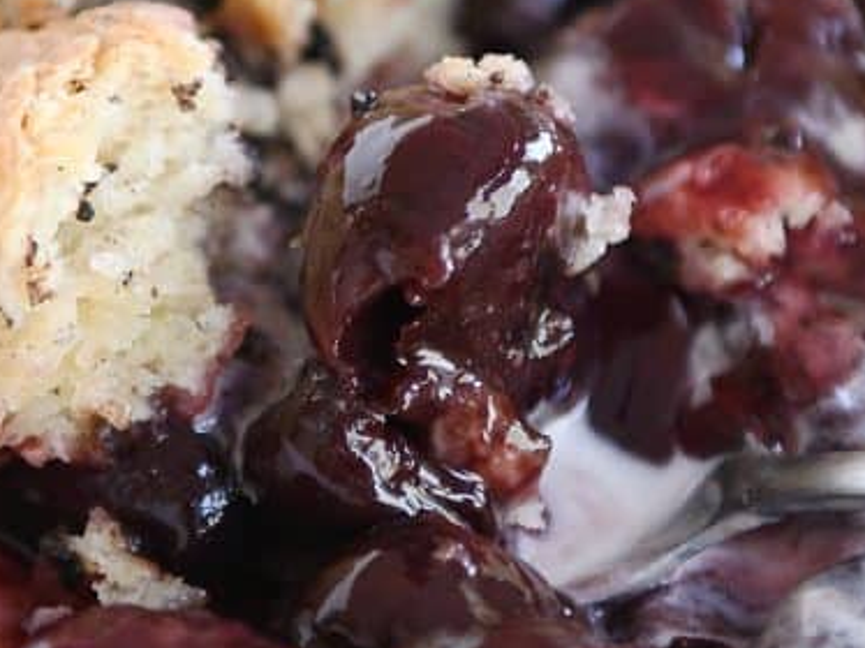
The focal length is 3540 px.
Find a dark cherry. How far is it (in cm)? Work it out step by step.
Position in the image: (452, 269)
Edge pixels: (433, 84), (466, 468)
Size in the image = √((466 - 433)² + (468 - 84)²) = 385 px
Physical size ≈ 2.6 cm
Depth = focal length · physical size / size in the image = 3540 · 2.6 / 385 = 23.9 cm
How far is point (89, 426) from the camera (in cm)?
24.3
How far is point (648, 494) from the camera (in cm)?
25.0
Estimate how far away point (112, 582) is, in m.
0.24
